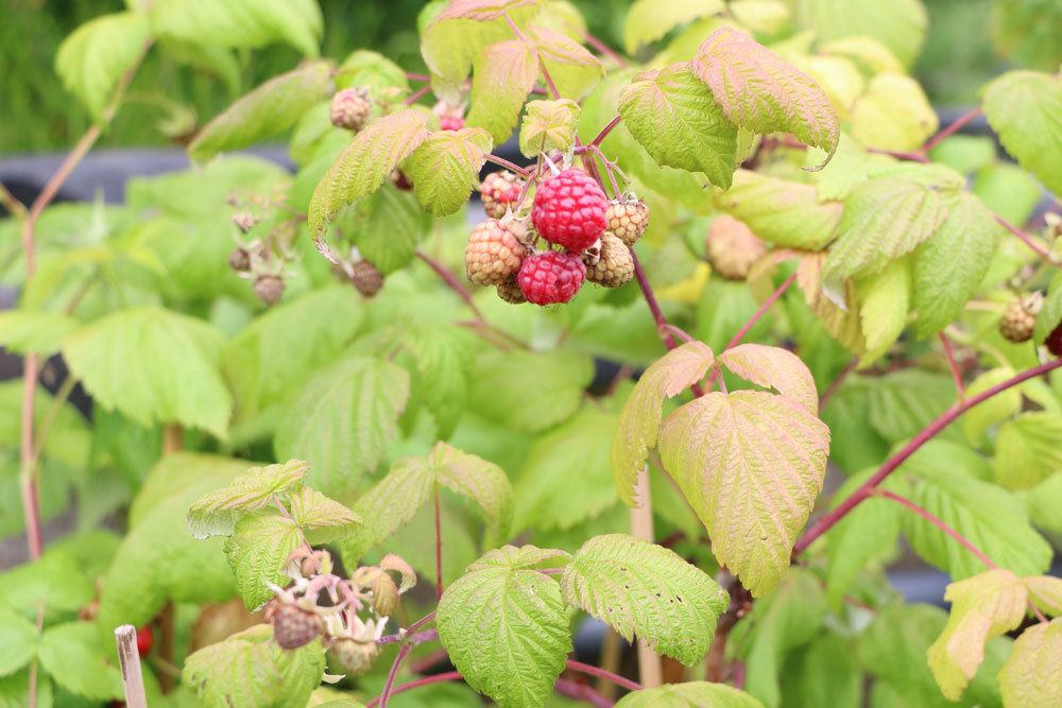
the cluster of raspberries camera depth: 44.1 cm
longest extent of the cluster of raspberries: 4.9 cm
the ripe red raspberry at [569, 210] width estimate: 2.0 cm
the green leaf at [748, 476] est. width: 5.3 cm
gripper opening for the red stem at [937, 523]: 0.2 cm
